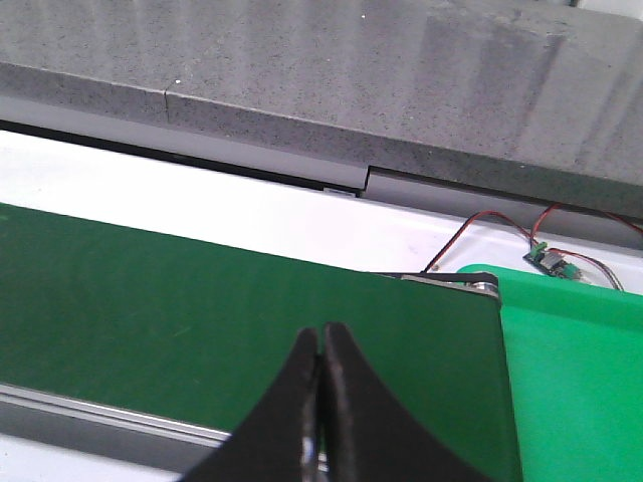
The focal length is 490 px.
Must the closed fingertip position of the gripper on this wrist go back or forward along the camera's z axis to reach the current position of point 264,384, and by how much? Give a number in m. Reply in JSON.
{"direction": "forward", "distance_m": 0.194}

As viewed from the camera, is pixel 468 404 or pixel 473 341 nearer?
pixel 468 404

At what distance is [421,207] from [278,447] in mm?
531

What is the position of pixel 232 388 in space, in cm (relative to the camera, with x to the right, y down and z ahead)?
(-5.3, 9.8, 30.7)

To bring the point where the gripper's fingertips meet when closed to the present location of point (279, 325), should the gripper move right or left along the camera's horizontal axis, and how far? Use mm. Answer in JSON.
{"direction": "left", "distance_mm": 30}

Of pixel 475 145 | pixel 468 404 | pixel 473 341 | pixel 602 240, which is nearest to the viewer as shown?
pixel 468 404

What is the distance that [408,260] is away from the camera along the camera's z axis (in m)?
0.511

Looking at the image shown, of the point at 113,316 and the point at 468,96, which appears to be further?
the point at 468,96

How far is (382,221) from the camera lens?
55.3 cm

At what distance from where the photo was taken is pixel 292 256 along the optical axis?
498mm

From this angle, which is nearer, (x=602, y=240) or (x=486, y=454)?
(x=486, y=454)

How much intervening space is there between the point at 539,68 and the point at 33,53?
25.34 inches

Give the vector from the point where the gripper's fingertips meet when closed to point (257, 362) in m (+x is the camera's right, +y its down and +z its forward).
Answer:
(-0.042, 0.054, 0.205)

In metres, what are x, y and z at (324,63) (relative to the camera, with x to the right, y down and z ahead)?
(0.007, -0.210, 0.630)

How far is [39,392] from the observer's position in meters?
0.292

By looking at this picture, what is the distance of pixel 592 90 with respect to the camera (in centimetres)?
66.1

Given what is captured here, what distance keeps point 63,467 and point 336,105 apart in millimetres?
412

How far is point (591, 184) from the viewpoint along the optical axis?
1.641ft

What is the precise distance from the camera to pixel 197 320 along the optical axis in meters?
0.340

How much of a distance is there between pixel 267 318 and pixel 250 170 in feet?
0.923

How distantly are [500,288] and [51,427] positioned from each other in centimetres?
37.8

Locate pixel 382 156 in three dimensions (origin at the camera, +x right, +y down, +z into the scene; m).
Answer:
(0.068, -0.078, 0.525)

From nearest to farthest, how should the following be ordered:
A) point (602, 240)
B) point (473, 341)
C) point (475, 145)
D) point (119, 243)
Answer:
point (473, 341)
point (119, 243)
point (475, 145)
point (602, 240)

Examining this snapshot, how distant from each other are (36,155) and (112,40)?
16.5 centimetres

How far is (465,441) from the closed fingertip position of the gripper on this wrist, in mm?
221

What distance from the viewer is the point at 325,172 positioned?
1.884ft

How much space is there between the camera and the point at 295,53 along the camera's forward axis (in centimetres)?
64.4
